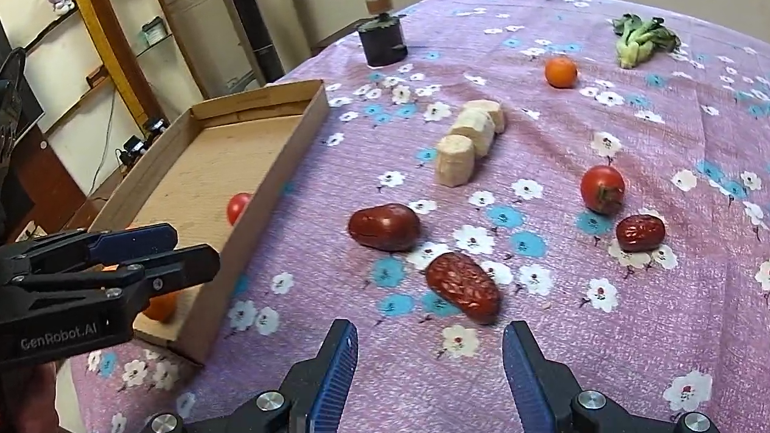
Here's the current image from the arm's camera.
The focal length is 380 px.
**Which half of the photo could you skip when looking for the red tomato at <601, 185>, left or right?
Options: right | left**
left

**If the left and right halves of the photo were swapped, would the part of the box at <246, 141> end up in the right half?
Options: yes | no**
yes

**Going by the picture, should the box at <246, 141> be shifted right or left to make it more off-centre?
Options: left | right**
left

